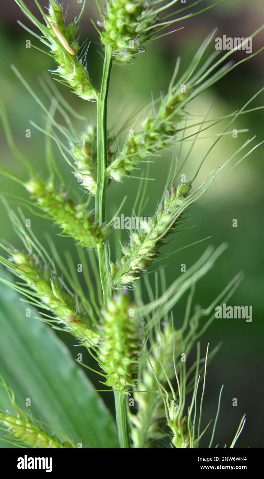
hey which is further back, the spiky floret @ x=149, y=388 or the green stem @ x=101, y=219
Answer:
The spiky floret
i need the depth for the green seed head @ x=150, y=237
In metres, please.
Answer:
0.084 m
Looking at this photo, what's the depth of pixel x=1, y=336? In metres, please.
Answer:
0.129 m
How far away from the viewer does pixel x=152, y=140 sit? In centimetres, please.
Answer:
7.8 cm
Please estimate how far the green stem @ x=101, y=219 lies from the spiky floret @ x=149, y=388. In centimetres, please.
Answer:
4.2 cm
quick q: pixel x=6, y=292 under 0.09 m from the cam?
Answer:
Nope
